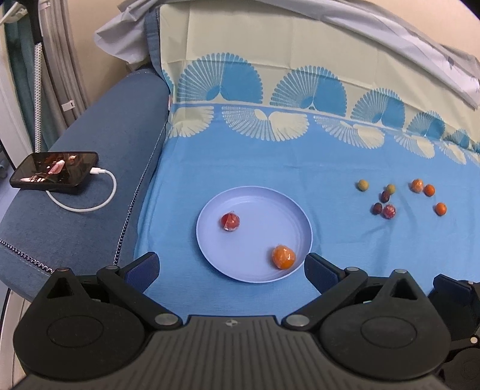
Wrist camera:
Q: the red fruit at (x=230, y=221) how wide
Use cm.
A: ~3.3 cm
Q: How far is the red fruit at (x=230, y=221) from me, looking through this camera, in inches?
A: ~15.1 in
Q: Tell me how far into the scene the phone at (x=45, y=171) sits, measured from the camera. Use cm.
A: ~24.2 cm
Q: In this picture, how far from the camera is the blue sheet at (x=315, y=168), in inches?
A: ~20.7 in
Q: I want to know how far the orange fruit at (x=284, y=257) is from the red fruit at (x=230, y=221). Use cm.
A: ~11.1 cm
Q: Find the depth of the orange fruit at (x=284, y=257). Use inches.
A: ~13.2 in
